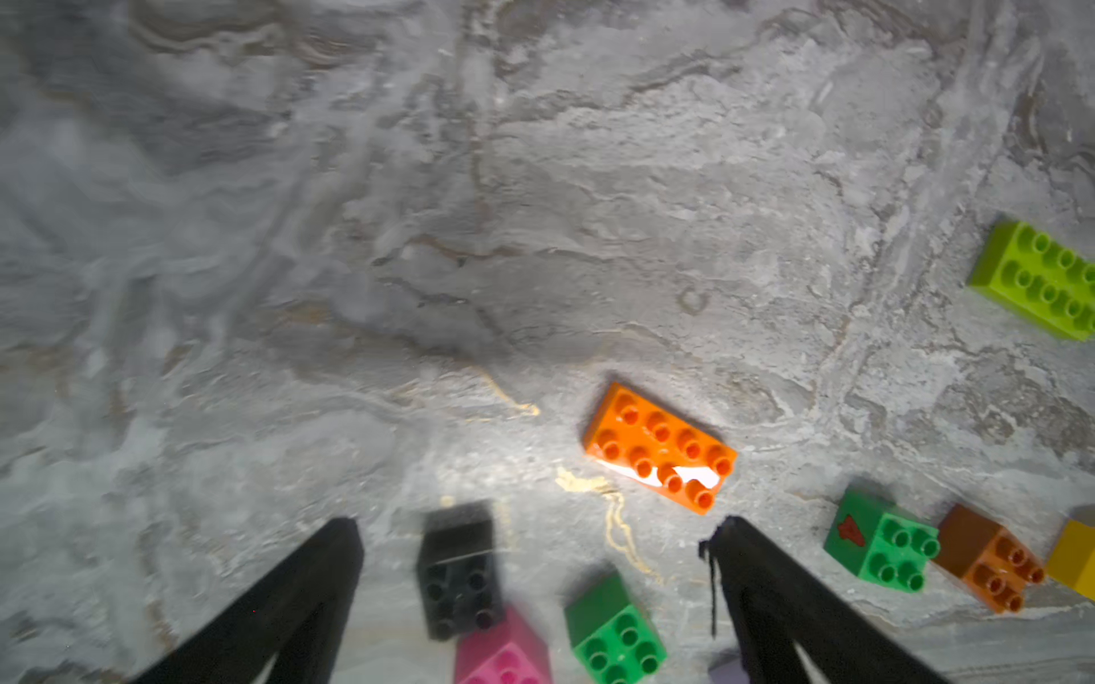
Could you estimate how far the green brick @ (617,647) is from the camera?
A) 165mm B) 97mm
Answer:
A)
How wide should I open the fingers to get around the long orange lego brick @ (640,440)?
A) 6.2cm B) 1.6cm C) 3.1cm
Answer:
C)
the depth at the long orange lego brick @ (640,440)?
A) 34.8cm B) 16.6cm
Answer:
B)
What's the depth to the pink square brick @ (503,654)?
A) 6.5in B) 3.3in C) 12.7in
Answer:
A)
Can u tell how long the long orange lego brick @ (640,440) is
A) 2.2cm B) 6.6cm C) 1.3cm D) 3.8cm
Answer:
B)
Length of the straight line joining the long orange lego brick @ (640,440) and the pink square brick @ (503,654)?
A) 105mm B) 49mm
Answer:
A)
